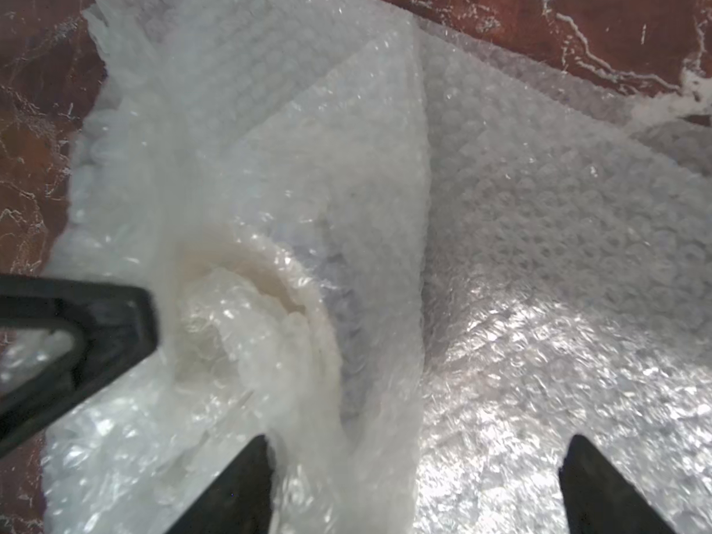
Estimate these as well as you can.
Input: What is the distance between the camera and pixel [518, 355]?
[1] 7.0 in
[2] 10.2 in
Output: 1
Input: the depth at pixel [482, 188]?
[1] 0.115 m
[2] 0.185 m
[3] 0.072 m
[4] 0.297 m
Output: 2
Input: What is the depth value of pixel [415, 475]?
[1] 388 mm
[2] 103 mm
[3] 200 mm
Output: 3
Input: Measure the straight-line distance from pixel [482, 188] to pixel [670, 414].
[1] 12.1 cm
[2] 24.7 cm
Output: 1
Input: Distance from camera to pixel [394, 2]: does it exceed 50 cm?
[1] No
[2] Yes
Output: 1
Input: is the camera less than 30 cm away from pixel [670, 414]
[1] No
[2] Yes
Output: 2
